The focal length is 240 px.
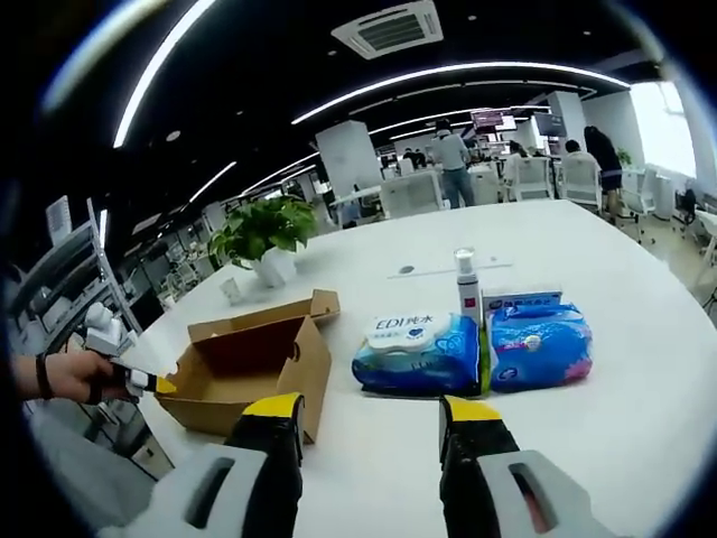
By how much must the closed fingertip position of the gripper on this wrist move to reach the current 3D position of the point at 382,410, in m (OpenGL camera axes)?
(0.002, -0.089, -0.127)

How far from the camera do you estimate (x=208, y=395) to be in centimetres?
34.5

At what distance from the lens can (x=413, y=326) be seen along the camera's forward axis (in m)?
0.271

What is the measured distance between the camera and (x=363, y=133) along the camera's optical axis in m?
4.608

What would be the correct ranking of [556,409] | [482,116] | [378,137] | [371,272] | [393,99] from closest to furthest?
[556,409] < [371,272] < [482,116] < [393,99] < [378,137]

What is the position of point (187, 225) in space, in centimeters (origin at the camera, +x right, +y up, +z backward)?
(-474.5, 162.4, -461.2)

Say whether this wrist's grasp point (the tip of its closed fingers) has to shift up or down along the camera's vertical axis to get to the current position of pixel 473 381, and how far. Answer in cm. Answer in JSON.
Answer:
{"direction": "down", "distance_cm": 4.6}

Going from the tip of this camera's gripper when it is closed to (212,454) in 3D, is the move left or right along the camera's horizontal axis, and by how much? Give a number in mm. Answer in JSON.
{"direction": "left", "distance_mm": 60}

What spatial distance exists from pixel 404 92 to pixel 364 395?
5.588 m

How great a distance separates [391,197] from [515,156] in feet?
5.516

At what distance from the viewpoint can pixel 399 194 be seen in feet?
5.948

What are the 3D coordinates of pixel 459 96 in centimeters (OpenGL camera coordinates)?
(211.4, 457.7, -397.6)

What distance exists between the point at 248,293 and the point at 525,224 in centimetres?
100.6

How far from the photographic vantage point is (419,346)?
0.242 metres

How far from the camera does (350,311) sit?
1.583 ft

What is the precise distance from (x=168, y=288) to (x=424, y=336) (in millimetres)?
5517

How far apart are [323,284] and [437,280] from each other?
0.324 meters

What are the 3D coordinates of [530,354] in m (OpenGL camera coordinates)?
(0.166, -0.069, -0.200)

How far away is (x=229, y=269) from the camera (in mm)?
1464

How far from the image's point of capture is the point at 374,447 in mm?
212

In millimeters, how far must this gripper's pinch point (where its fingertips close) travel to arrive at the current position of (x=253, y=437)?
83

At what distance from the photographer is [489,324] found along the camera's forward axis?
262 millimetres

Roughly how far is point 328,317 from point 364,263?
0.260 m

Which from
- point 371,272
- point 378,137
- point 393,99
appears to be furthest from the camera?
point 378,137

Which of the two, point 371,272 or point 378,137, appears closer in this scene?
point 371,272

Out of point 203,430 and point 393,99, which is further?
point 393,99

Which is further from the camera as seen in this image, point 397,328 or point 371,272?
point 371,272
